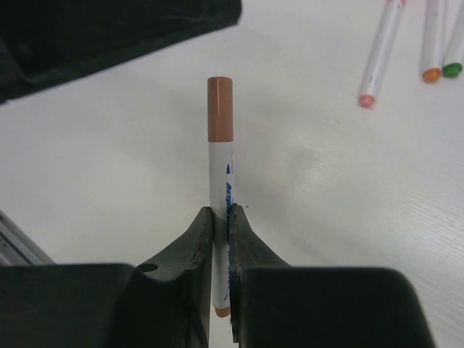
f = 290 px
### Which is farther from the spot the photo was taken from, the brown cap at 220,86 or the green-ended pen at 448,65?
the green-ended pen

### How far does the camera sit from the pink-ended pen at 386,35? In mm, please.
240 mm

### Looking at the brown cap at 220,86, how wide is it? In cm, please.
1.1 cm

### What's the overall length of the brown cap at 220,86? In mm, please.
30 mm

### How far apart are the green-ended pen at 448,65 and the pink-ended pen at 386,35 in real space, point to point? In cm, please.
5.4 cm

